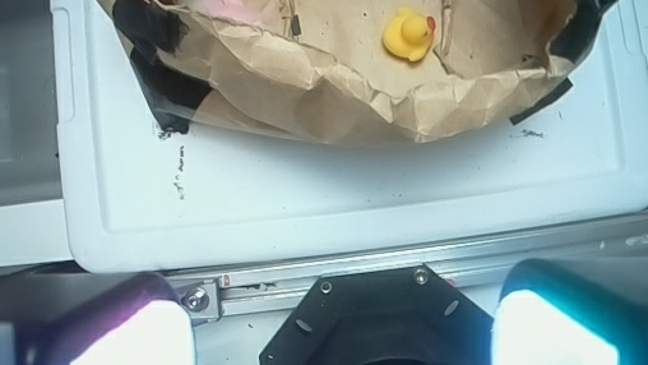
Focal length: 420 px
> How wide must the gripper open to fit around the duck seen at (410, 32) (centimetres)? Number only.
3.1
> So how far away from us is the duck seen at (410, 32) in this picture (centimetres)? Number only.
26.7
